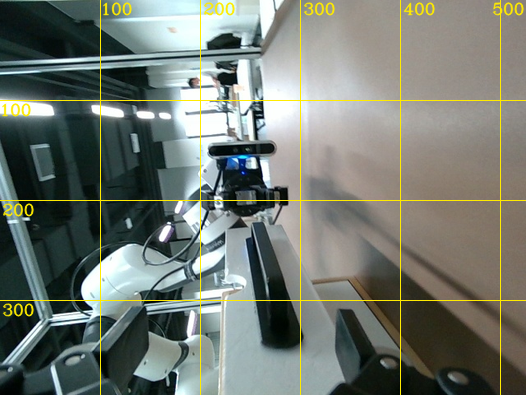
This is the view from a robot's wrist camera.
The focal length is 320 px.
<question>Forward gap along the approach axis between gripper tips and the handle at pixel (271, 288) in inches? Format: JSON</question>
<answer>{"value_in": 3.8}</answer>
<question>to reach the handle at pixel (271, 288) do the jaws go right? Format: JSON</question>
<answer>{"value": true}</answer>
